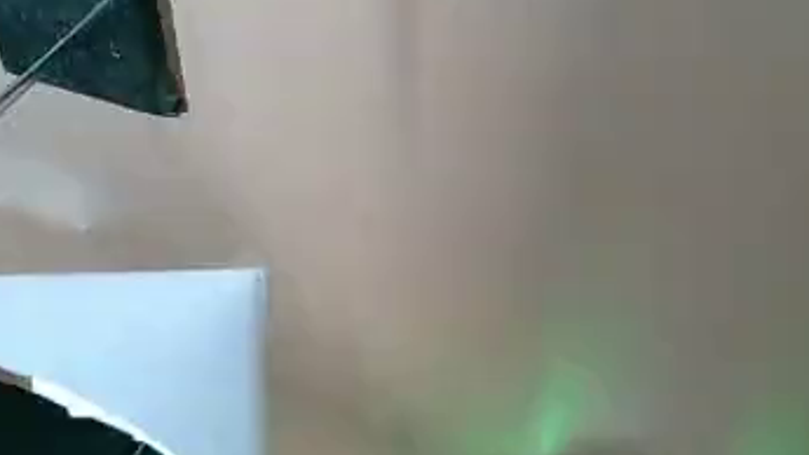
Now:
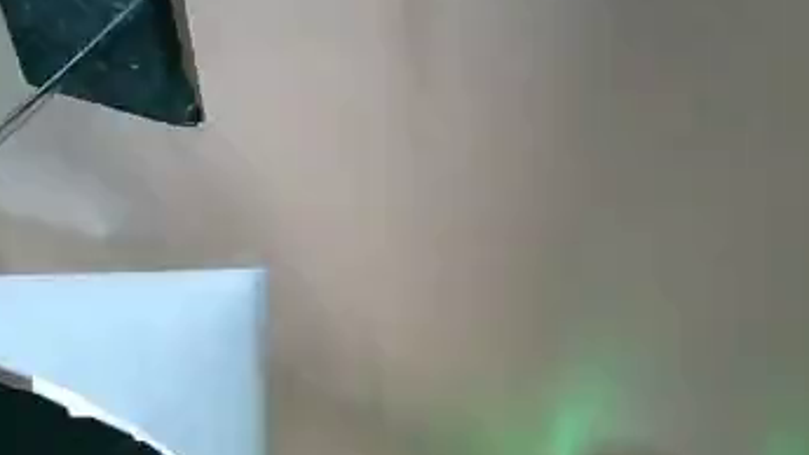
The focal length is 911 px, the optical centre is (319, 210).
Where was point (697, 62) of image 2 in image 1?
[688, 58]
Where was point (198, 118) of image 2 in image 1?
[181, 109]
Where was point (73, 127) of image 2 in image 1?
[54, 117]
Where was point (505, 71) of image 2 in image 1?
[494, 65]
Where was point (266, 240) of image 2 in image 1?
[250, 235]
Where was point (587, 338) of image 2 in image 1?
[572, 334]
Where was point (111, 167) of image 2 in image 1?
[91, 158]
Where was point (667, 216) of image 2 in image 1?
[654, 213]
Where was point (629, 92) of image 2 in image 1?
[619, 88]
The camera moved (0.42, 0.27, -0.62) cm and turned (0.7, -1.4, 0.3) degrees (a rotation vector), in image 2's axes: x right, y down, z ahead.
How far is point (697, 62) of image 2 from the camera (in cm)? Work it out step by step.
Match in image 1: (688, 58)
Lens distortion: small
With the camera's turn undone = (688, 58) rotated by (-0.7, 1.4, -0.3) degrees = (713, 66)
Shift in x = 713 - 697 = 16 px
Pixels from centre = 713 - 319 = 394 px
Depth = (focal length * move right - pixels from centre * move ahead) / shift = (911 * 0.42 - 394 * (-0.62)) / 16 = (382.62 - (-244.28)) / 16 = 626.9 / 16 = 39.2 cm
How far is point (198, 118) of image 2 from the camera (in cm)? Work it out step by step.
Match in image 1: (181, 109)
Lens distortion: small
With the camera's turn undone = (181, 109) rotated by (-0.7, 1.4, -0.3) degrees = (203, 121)
Shift in x = 203 - 198 = 5 px, too small to triangulate
Depth ~ 58.0 cm
